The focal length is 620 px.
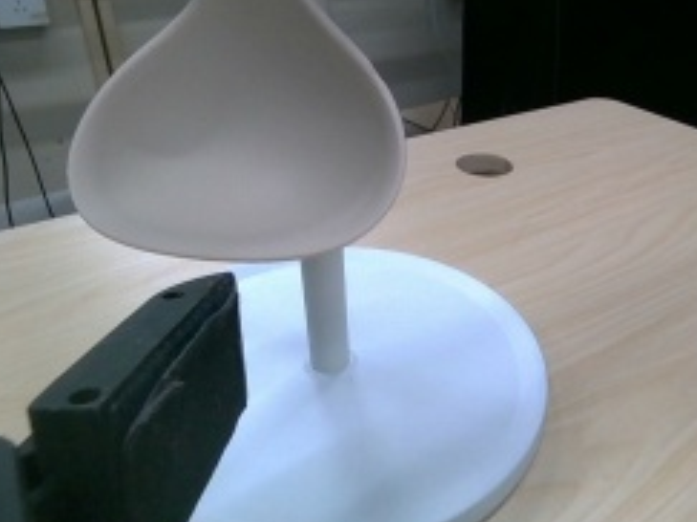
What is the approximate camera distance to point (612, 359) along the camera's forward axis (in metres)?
0.31

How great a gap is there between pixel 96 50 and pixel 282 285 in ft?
3.85

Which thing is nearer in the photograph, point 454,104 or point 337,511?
point 337,511

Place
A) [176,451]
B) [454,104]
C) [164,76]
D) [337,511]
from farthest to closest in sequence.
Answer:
[454,104]
[337,511]
[164,76]
[176,451]

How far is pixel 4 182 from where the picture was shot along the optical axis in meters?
1.36

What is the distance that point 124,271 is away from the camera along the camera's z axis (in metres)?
0.40

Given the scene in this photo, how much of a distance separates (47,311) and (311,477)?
202 millimetres

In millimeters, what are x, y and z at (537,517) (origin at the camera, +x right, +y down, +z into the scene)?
(75, 102, 237)

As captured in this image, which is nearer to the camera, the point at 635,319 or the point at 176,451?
the point at 176,451

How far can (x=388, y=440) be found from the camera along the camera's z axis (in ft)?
0.86

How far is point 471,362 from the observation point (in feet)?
0.99

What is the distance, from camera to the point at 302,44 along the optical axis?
17.5cm

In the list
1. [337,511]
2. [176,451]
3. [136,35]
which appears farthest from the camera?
[136,35]

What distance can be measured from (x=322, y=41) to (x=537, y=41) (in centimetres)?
139.1

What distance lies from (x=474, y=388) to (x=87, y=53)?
129.7 cm

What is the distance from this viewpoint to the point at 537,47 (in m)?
1.42

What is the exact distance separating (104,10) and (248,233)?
4.380ft

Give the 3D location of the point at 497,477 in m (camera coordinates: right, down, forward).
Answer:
(0.060, 0.086, 0.242)

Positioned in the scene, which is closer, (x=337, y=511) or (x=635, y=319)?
(x=337, y=511)

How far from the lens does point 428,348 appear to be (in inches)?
12.24

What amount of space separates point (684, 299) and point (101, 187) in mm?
326

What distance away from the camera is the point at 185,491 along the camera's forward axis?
0.266 ft

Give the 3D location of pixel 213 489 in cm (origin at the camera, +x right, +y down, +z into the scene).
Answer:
(-5.1, 8.8, 24.7)
